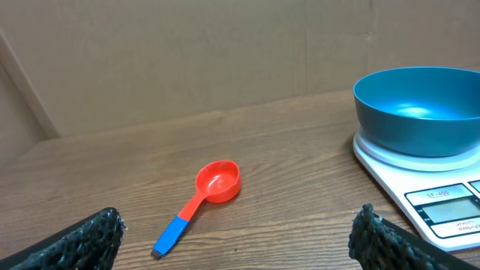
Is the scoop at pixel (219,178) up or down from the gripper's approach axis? Down
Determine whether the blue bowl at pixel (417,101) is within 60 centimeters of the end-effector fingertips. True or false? True
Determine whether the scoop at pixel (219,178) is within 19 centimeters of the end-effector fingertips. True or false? False
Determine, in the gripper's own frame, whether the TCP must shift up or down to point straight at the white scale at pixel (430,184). Down
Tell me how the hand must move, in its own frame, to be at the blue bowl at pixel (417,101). Right by 27.1 centimeters / down by 4.4 centimeters / forward by 28.6 centimeters
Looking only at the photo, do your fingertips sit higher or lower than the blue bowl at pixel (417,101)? Lower
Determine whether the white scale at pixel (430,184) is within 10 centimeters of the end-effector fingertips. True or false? False
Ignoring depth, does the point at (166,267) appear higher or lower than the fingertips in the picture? Lower
